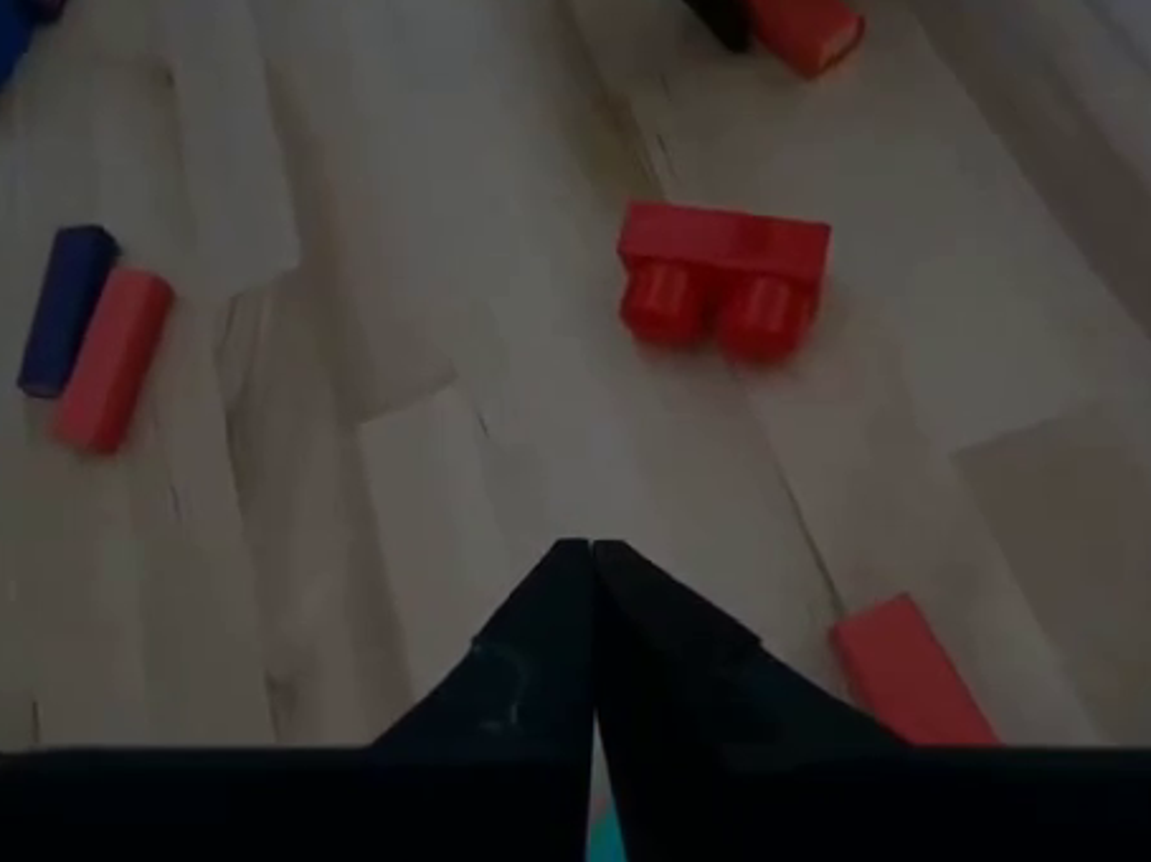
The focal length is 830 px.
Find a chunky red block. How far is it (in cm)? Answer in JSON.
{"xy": [726, 267], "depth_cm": 25.4}
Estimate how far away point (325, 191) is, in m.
0.350
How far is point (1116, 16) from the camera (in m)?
0.281
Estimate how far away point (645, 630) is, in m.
0.078
